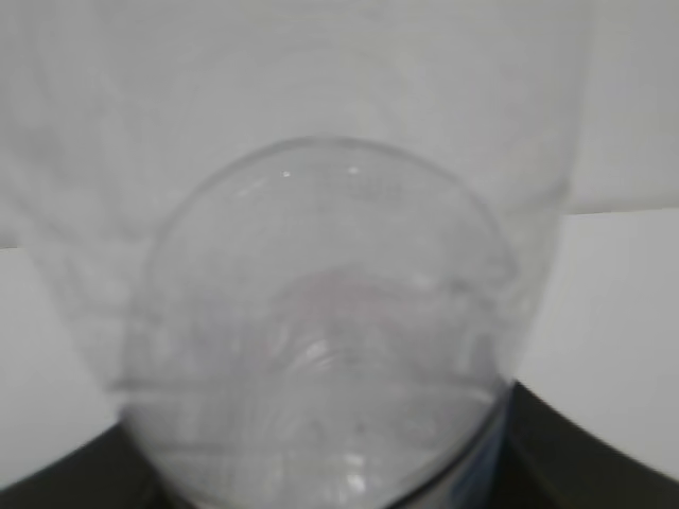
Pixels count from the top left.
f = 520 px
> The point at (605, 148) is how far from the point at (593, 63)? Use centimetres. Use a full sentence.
The direct distance between the point at (593, 63) and the point at (605, 148) works out to 7.4 cm.
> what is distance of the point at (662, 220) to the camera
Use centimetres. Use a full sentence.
The range from the camera to the point at (662, 220) is 42.5 cm.
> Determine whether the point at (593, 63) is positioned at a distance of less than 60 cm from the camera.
Yes
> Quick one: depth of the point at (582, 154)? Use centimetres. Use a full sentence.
Along the camera's viewing axis, the point at (582, 154) is 42.8 cm out.
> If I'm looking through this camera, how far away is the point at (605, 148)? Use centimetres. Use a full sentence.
The point at (605, 148) sits 42.6 cm from the camera.
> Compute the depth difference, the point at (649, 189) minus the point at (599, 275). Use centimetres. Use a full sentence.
Relative to the camera, the point at (649, 189) is deeper than the point at (599, 275) by 7.1 cm.
